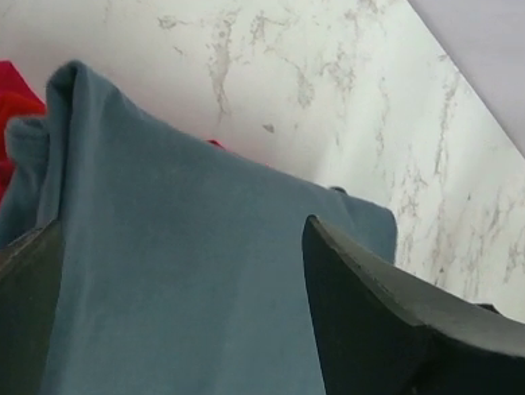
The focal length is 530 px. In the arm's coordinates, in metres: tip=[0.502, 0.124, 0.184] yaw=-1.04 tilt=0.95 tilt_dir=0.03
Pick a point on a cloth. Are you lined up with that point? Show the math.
Cloth: pixel (183, 379)
Going straight down, the gripper lands at: (105, 207)
Offset right in the picture ≈ 0.037 m
Offset up in the picture ≈ -0.079 m
Picture right, in the arm's axes = (cos(yaw), sin(yaw)) = (cos(-1.04), sin(-1.04)) = (0.506, -0.862)
Picture up, in the arm's axes = (-sin(yaw), cos(yaw)) = (0.862, 0.506)
Move = offset right · picture right + offset up · picture up = 0.037 · (0.506, -0.862) + (-0.079) · (0.862, 0.506) = (-0.049, -0.072) m
Goal = tip + move = (0.502, 0.124) + (-0.049, -0.072) = (0.453, 0.052) m
Distance to move = √((-0.049)² + (-0.072)²) = 0.087 m
Lined up (within 0.02 m)? 0.087 ≥ 0.02, so no
